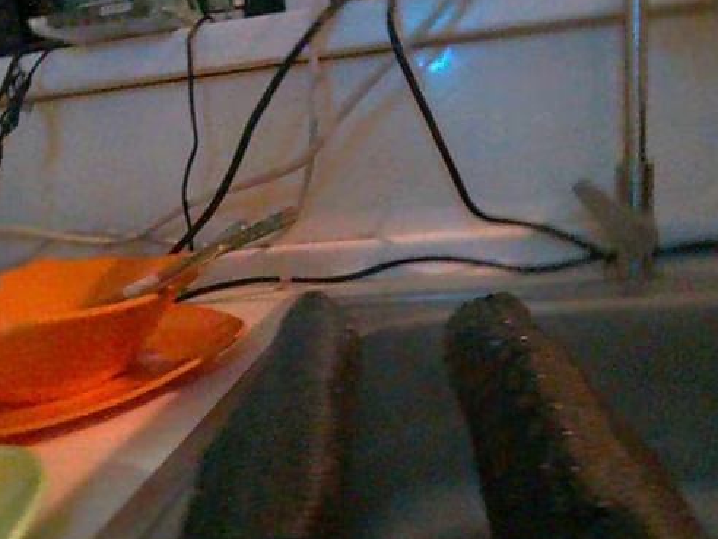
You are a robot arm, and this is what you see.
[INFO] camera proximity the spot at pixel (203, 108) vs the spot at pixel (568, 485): The spot at pixel (568, 485)
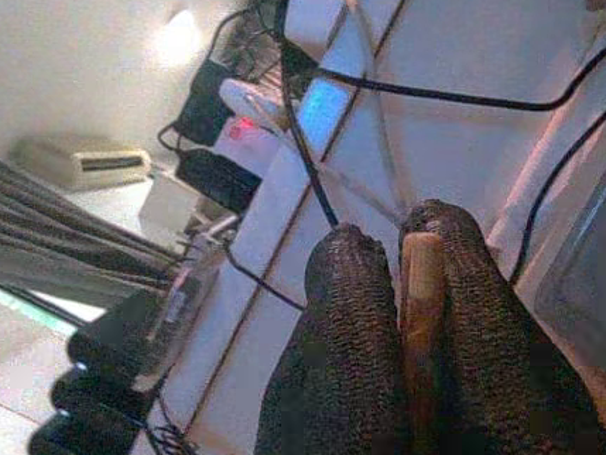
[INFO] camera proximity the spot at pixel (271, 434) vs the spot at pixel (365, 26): The spot at pixel (271, 434)
